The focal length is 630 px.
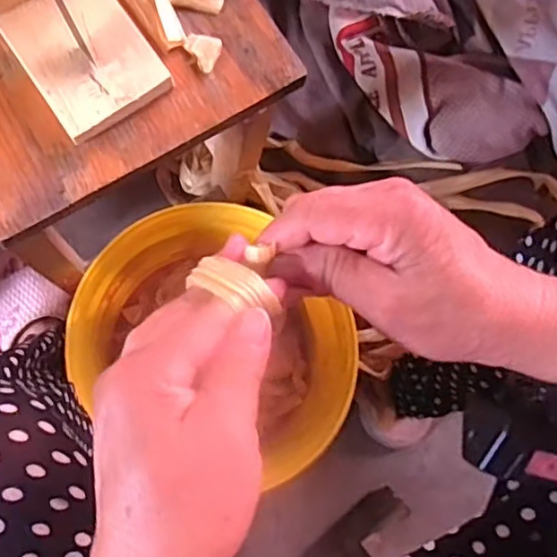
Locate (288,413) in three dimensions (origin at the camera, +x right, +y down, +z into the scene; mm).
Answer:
(7, 139, 701)

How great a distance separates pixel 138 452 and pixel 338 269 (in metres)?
0.115

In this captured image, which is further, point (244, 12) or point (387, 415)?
point (387, 415)

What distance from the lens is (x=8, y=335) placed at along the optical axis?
2.242 ft

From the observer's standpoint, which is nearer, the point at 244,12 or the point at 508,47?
the point at 244,12

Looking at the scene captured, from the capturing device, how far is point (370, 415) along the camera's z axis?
76.8 cm

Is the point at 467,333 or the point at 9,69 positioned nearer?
the point at 467,333

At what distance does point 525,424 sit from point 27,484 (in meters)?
0.235

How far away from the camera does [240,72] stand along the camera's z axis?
405mm

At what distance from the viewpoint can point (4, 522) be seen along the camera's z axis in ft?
1.012

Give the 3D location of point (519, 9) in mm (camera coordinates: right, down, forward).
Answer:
(231, -260, 615)

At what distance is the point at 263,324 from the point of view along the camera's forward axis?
0.267 metres

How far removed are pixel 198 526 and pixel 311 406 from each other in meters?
0.485

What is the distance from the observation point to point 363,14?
617mm

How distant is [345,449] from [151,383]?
1.895ft

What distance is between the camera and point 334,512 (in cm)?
77.7

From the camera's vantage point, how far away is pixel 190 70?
0.401 m

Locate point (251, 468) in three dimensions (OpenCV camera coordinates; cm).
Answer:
(-1.1, 6.7, 23.8)

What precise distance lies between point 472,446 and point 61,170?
27.1 centimetres

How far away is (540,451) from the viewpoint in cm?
30.5

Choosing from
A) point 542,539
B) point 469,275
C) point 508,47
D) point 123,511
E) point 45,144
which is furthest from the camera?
point 508,47

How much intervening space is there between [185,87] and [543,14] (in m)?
0.406

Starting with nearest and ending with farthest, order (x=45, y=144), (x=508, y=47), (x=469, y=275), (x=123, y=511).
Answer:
(x=123, y=511)
(x=469, y=275)
(x=45, y=144)
(x=508, y=47)
